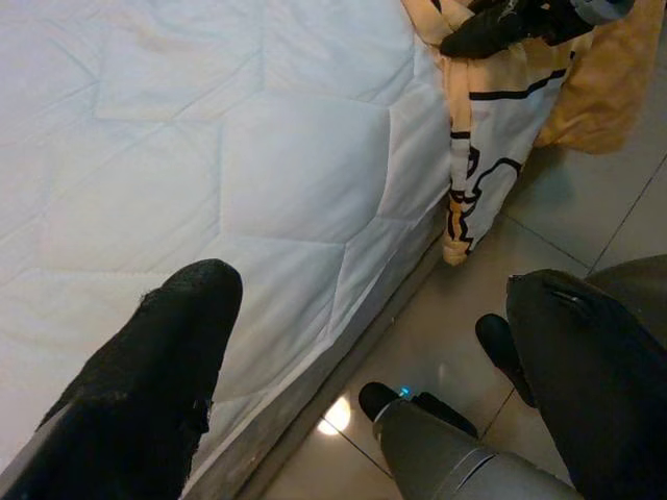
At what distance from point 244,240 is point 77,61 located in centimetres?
19.6

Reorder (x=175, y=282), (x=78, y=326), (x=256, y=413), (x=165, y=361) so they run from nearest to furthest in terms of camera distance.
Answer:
(x=165, y=361), (x=175, y=282), (x=78, y=326), (x=256, y=413)

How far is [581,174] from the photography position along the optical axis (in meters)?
0.930

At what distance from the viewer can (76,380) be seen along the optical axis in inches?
2.42

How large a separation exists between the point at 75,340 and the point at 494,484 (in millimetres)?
274

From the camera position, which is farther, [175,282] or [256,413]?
[256,413]

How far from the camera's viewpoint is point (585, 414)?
71mm

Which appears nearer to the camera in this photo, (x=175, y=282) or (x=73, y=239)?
(x=175, y=282)

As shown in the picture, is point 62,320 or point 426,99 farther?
point 426,99

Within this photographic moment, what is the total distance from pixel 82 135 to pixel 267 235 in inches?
5.97

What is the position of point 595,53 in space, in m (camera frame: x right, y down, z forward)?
(0.246, -0.191, 0.406)

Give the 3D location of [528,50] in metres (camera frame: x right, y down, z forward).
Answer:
(0.153, -0.163, 0.342)

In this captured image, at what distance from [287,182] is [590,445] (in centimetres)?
24.9

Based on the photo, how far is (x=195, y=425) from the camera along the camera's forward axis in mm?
76

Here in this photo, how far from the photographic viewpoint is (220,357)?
0.090 m

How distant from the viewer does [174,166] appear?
290mm

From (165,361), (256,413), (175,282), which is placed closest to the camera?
(165,361)

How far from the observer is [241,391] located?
0.297 m

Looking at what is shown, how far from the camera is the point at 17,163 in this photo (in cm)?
29.5

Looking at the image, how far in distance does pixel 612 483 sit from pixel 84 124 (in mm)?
349

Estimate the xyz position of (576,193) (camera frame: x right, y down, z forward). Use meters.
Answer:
(0.513, -0.128, 0.916)

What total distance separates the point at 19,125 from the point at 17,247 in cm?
9.5

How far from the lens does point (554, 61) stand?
36.5cm
